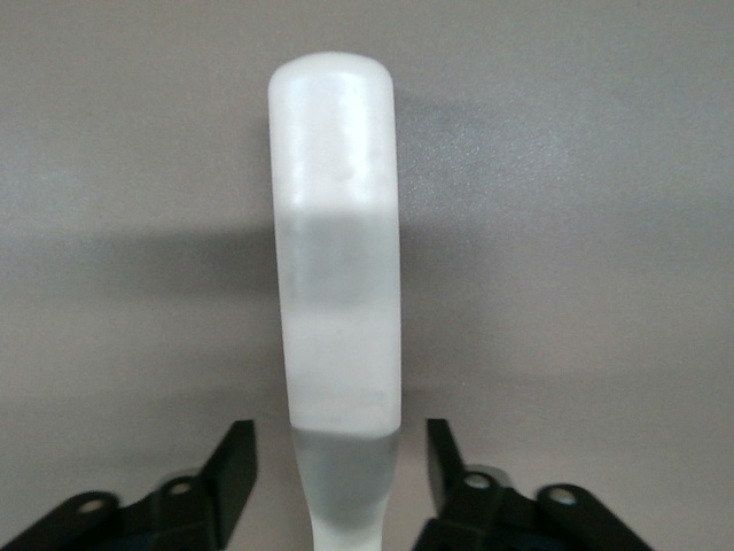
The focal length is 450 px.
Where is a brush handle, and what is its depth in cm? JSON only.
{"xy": [335, 310], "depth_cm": 13.5}
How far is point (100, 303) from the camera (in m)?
0.190
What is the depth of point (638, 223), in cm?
17.8
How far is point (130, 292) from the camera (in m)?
0.189
